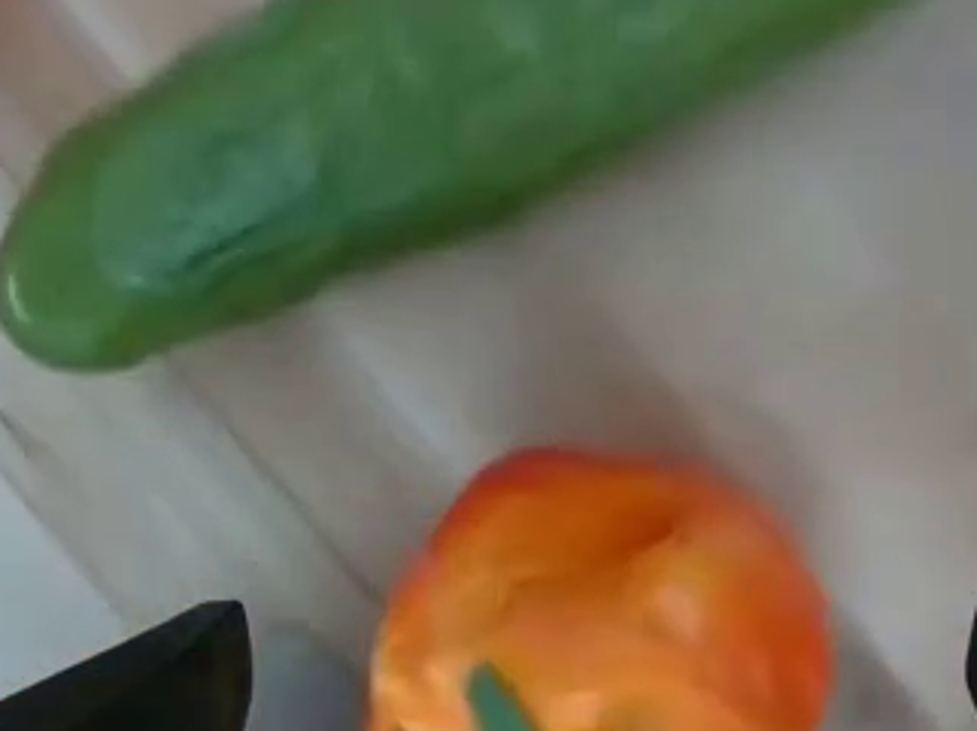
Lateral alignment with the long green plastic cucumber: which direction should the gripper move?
left
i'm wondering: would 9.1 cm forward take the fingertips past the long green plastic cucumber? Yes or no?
yes
